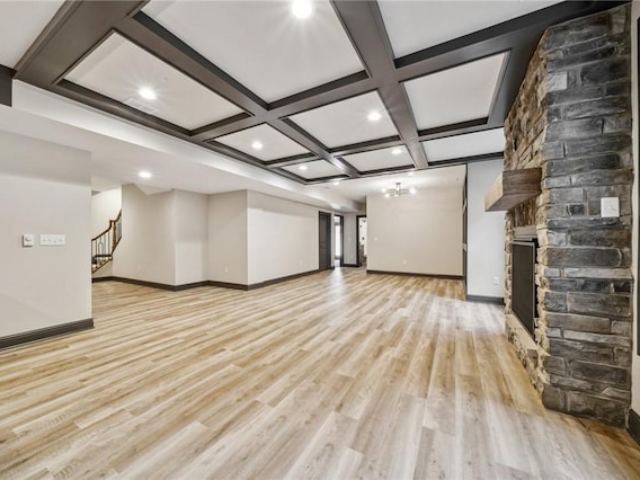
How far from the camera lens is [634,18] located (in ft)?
5.49

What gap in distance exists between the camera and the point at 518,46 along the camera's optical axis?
2046 mm

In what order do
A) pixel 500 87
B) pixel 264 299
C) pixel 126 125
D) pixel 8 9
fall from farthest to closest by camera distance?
pixel 264 299 → pixel 126 125 → pixel 500 87 → pixel 8 9

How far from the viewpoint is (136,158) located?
373cm

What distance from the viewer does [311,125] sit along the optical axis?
138 inches

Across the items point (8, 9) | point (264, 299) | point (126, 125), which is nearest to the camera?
point (8, 9)

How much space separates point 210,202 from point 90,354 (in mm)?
4691

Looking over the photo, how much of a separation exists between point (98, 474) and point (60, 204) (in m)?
3.31

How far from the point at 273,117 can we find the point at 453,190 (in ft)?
21.2

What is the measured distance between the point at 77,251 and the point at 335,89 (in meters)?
3.82

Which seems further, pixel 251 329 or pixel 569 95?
pixel 251 329

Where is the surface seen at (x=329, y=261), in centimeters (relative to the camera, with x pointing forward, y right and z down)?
(1004, 32, 84)

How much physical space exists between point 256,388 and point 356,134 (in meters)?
3.39

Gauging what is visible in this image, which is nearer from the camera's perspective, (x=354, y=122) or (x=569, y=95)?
(x=569, y=95)

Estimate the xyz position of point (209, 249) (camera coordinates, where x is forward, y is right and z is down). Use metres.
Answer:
(6.81, -2.95, 0.25)

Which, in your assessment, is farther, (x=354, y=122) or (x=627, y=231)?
(x=354, y=122)

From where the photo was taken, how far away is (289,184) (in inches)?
245

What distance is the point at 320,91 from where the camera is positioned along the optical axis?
260 cm

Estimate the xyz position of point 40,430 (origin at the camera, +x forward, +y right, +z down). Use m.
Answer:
(1.59, -1.77, 1.21)

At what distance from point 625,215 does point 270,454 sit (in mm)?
2583

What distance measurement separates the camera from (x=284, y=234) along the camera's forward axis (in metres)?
7.52

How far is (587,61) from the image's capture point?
1.79 m

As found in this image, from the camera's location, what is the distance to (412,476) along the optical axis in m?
1.35
